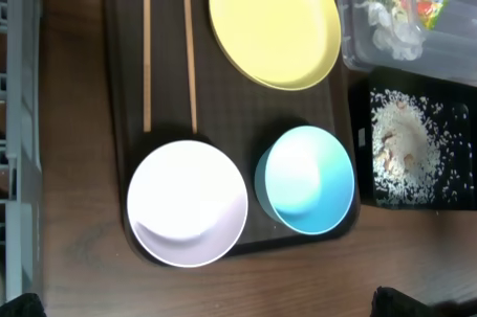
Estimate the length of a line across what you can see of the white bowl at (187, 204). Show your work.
Real size ≈ 12.0 cm
Edge pixels: (143, 160), (230, 247)
Apparent size = √((230 - 143)² + (247 - 160)²) = 123 px
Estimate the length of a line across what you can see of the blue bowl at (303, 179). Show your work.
Real size ≈ 11.7 cm
Edge pixels: (272, 146), (343, 217)
Apparent size = √((343 - 272)² + (217 - 146)²) = 100 px
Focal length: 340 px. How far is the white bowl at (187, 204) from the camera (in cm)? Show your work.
Depth = focal length · real size / apparent size = 340 · 12.0 / 123 = 33.2 cm
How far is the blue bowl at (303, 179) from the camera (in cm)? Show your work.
Depth = focal length · real size / apparent size = 340 · 11.7 / 100 = 39.8 cm
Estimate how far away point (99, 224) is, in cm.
33.9
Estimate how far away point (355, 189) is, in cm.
44.4
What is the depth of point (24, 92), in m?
0.24
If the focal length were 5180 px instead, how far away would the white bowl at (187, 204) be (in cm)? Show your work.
Depth = focal length · real size / apparent size = 5180 · 12.0 / 123 = 505.4 cm
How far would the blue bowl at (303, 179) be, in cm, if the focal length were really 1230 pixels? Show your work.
Depth = focal length · real size / apparent size = 1230 · 11.7 / 100 = 143.9 cm
